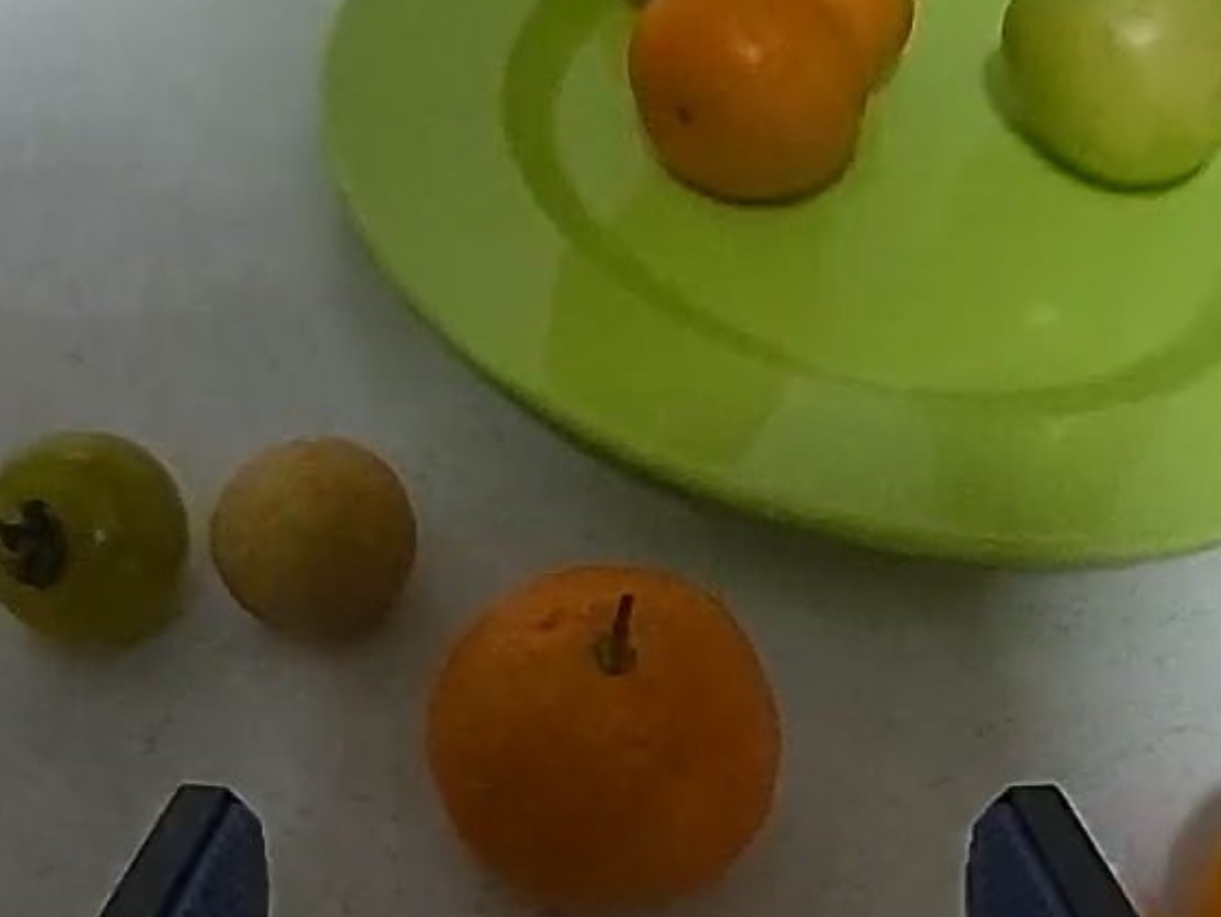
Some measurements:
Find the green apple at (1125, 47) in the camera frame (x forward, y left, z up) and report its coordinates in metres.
(0.226, -0.093, 0.072)
